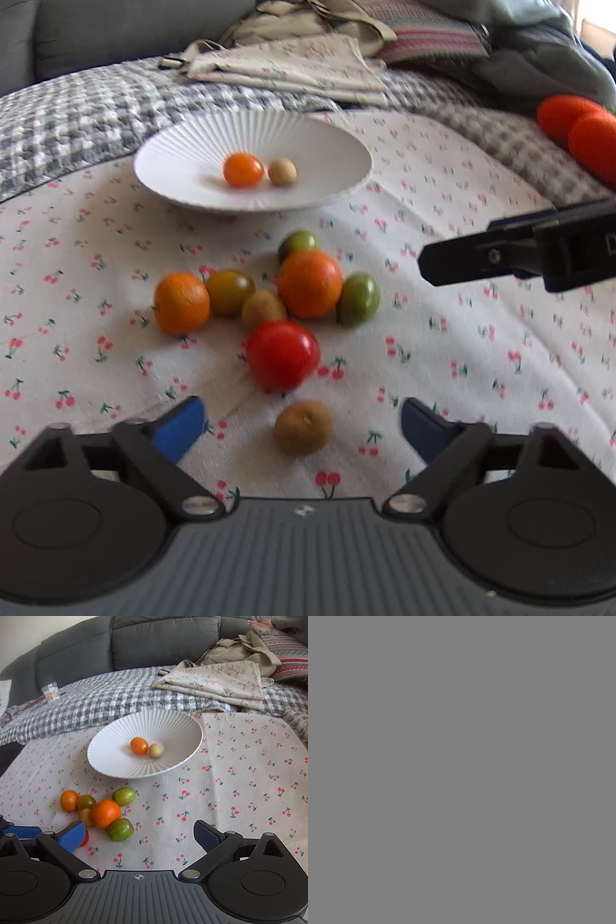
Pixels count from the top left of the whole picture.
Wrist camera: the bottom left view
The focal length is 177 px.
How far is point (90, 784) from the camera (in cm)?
31.3
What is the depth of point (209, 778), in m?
0.262
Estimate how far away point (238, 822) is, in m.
0.198
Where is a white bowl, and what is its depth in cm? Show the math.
Location: (115, 762)
Edge pixels: (87, 757), (203, 730)
Apparent size = sqrt((203 - 87)^2 + (757 - 730)^2) = 119 px
Real size ≈ 21.0 cm
Depth = focal length * real size / apparent size = 177 * 21.0 / 119 = 31.2 cm
